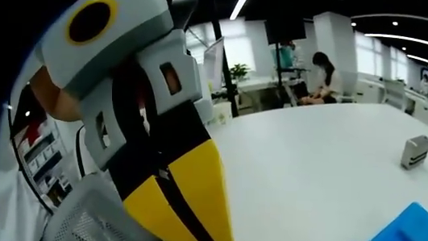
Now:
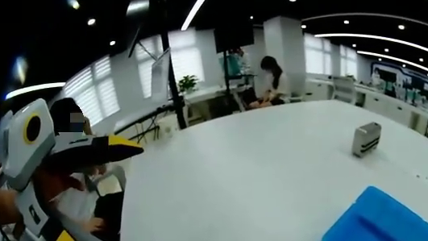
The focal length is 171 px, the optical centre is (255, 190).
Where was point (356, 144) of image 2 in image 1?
[406, 156]
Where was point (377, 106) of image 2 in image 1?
[426, 116]
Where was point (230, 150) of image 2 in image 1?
[284, 144]
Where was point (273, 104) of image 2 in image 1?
[325, 102]
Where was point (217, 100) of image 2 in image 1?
[268, 91]
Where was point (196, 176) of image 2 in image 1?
[248, 166]
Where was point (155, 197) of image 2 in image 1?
hidden
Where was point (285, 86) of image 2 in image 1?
[338, 84]
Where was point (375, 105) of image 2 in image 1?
[424, 114]
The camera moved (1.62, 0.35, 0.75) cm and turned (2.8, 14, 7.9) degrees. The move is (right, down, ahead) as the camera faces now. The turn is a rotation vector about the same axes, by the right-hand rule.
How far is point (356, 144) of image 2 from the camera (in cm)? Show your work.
Match in image 1: (406, 156)
Lens distortion: too large to triangulate
Estimated depth ≈ 32.8 cm
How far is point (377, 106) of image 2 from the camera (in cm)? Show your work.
Match in image 1: (426, 116)
Lens distortion: too large to triangulate
Estimated depth ≈ 173.5 cm
